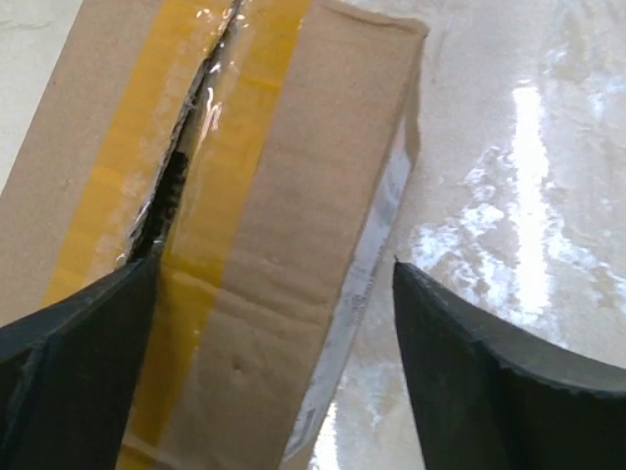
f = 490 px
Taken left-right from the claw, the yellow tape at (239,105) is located 0.9 centimetres to the left.
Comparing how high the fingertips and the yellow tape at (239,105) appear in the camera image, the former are lower.
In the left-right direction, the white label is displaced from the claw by 1.4 centimetres to the right.
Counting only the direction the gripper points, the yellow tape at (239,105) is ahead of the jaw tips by 3.6 centimetres.
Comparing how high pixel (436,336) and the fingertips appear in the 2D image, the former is lower.
